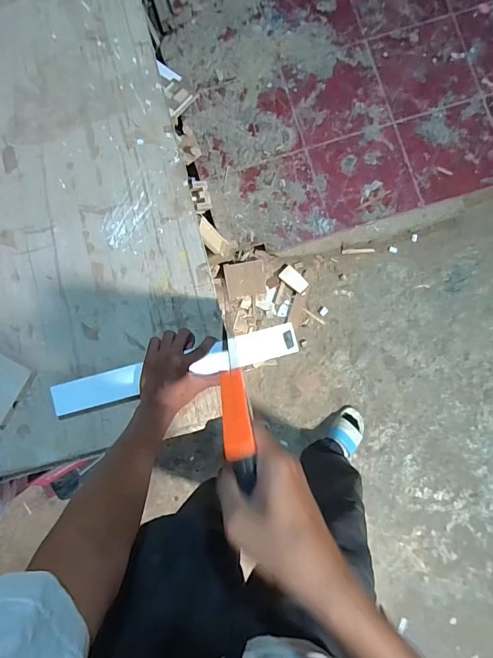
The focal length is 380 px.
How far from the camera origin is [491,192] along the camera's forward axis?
125.6cm

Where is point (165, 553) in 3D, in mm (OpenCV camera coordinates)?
(-97, 269, 458)

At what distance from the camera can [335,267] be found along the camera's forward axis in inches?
51.35

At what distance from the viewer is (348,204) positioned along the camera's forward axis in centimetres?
120.4

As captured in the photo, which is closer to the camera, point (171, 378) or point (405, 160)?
point (171, 378)

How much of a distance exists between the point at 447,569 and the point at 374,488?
1.118 ft

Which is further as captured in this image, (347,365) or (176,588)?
(347,365)

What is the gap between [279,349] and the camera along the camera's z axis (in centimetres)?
60.5

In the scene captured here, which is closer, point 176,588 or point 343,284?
point 176,588

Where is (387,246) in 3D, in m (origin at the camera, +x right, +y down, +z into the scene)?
(0.481, -0.280, 1.304)

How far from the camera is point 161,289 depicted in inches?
24.69

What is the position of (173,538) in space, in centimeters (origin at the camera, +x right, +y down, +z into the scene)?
(-9.0, 25.8, 47.1)

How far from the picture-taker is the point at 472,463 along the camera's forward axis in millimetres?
1249

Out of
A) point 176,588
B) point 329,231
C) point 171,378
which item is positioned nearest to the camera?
point 176,588

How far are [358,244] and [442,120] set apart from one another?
18.37 inches

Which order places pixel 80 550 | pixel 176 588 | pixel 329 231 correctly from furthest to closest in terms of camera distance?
pixel 329 231 > pixel 176 588 > pixel 80 550

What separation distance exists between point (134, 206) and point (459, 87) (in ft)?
3.90

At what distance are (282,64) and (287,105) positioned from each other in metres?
0.14

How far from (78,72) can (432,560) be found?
1585mm

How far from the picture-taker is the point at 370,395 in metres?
1.28

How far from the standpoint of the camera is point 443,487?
1.25 m

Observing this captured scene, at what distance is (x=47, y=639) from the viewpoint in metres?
0.22

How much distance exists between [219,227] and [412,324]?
722 mm
